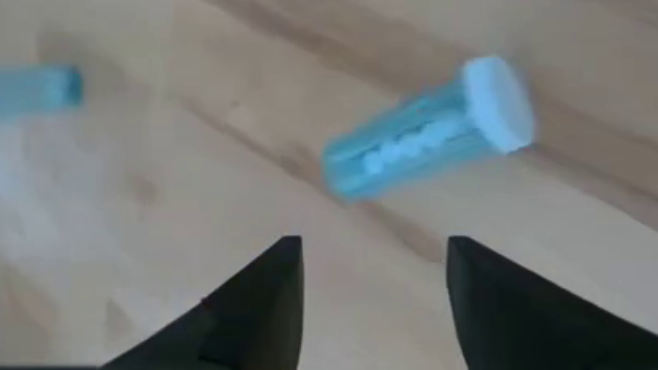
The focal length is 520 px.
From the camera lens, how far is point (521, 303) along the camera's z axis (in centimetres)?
7.4

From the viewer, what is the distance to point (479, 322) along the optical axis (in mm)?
89

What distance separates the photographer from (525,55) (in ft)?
0.490

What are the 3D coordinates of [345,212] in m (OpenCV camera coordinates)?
(0.006, 0.010, 0.200)

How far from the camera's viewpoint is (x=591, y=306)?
7.3 centimetres

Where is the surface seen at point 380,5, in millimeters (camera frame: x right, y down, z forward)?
(17, -60, 171)

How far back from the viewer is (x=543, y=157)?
6.07 inches

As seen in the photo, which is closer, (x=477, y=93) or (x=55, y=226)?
(x=477, y=93)

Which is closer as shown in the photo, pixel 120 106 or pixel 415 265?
pixel 415 265

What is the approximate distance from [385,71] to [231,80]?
0.072 meters

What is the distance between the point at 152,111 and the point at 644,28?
0.670 feet

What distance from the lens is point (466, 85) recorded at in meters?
0.145

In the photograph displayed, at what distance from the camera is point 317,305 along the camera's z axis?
0.221 meters

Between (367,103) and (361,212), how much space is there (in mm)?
41

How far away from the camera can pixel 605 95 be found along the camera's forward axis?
0.141 m

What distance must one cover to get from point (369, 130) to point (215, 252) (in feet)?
0.376

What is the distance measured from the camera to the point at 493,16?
15.2 centimetres

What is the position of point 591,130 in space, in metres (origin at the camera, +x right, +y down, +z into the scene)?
(0.074, -0.015, 0.145)

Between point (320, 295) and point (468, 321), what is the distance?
130mm

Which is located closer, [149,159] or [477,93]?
[477,93]

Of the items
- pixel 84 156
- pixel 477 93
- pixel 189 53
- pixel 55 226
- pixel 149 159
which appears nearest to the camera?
pixel 477 93

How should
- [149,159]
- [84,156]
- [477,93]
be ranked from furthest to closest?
[84,156]
[149,159]
[477,93]

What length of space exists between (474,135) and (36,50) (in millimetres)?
267
